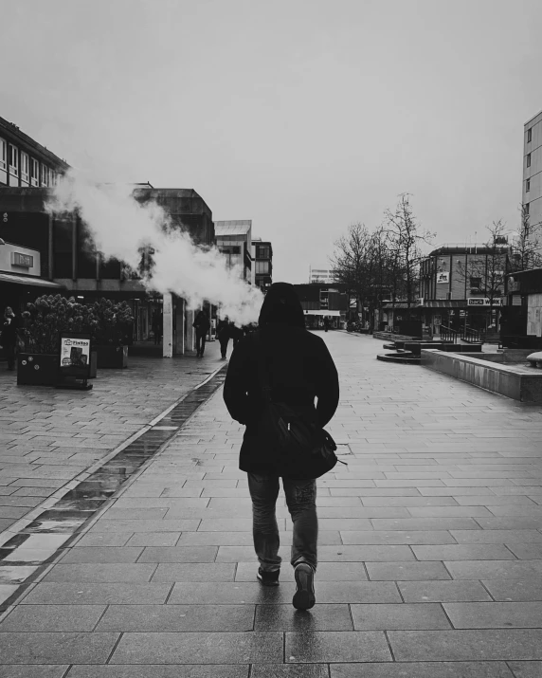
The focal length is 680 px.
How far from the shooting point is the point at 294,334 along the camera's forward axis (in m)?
3.79

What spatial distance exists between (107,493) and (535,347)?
22743 millimetres

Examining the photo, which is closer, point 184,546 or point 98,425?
point 184,546

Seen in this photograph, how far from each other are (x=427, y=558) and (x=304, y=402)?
5.01 feet

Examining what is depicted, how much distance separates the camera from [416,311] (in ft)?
232

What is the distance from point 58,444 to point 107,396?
487 cm

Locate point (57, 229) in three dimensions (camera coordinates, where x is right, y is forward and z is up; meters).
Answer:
(-8.38, 26.56, 4.27)

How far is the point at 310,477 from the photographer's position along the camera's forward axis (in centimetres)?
366

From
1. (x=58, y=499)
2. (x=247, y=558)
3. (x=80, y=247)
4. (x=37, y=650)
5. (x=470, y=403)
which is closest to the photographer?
(x=37, y=650)

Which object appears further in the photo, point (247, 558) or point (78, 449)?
point (78, 449)

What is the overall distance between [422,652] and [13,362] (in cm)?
1740

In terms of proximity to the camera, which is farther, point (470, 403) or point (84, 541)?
point (470, 403)

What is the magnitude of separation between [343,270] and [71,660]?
70.9 m

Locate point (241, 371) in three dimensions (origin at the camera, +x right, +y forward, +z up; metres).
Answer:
(-0.17, 3.77, -0.18)

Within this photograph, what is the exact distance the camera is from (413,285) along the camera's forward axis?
62.0 meters

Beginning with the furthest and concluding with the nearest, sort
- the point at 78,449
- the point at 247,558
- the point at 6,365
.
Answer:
the point at 6,365
the point at 78,449
the point at 247,558

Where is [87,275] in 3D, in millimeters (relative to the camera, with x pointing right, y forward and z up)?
(-7191, 26562, 2490)

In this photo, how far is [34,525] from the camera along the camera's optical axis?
5121 mm

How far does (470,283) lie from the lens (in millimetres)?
71062

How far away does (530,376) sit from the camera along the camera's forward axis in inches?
488

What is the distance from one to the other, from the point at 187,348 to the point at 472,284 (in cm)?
4680

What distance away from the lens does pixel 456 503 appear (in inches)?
227

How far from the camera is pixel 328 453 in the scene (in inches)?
147
